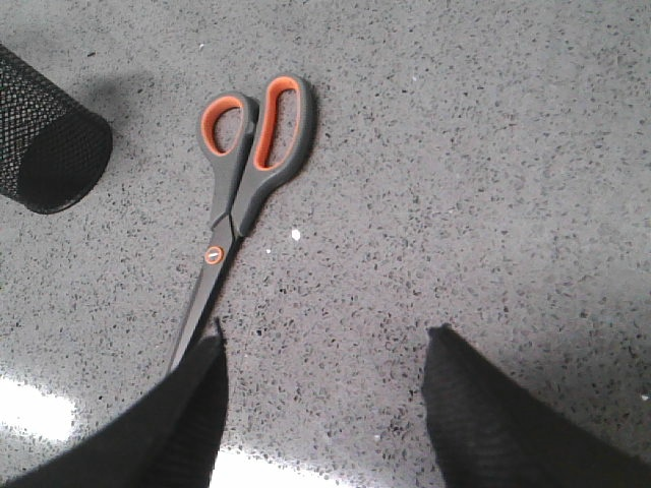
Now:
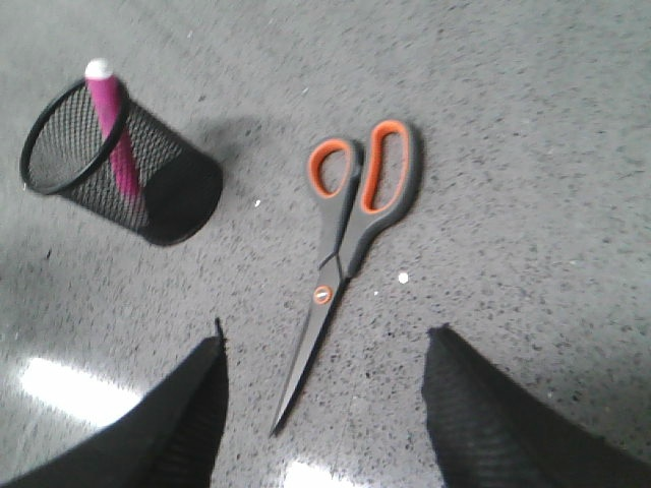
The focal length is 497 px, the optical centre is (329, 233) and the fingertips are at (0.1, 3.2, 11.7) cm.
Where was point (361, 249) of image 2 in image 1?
[254, 207]
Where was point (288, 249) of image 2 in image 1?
[180, 211]
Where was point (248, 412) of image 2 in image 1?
[137, 380]
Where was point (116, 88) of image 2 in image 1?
out of view
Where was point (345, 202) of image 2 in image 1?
[238, 161]
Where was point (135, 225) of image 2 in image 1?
[15, 192]
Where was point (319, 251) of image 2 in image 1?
[212, 211]
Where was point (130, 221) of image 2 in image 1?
[9, 188]
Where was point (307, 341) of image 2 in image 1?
[198, 302]
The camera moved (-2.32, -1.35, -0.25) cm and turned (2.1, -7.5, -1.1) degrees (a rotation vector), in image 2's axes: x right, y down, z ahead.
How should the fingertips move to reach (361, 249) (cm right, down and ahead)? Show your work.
Match in image 1: (254, 207)
Lens distortion: small
Corrected for the turn = (254, 207) rotated by (-2.1, 7.5, 1.1) degrees = (320, 225)
Disparity in x = 320 − 361 = -41 px
Pixels from centre = 320 − 329 = -9 px
Depth = (focal length × move right − pixels from centre × move ahead) ÷ disparity = (497 × (-2.32) − (-9) × (-0.25)) ÷ (-41) = (-1153.04 − 2.25) ÷ (-41) = -1155.29 ÷ (-41) = 28.2 cm
Right of the camera = (x − centre x) × depth ÷ focal length = (361 − 329) × 28.2 ÷ 497 = 1.8 cm
Down from the camera = (y − centre y) × depth ÷ focal length = (249 − 233) × 28.2 ÷ 497 = 0.9 cm
Offset = (right, down, depth) − fingertips = (1.8, 0.9, 28.2) − (0.1, 3.2, 11.7) = (1.7, -2.3, 16.5) cm
Between the fingers? no
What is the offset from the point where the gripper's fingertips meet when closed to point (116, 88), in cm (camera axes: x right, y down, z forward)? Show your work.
Match in image 1: out of view, so can't triangulate
Depth ≈ 27.9 cm
Right of the camera ≈ -11.8 cm
Down from the camera ≈ -8.0 cm
Offset = (right, down, depth) − fingertips = (-11.8, -8.0, 27.9) − (0.1, 3.2, 11.7) = (-11.9, -11.2, 16.2) cm
Between the fingers? no
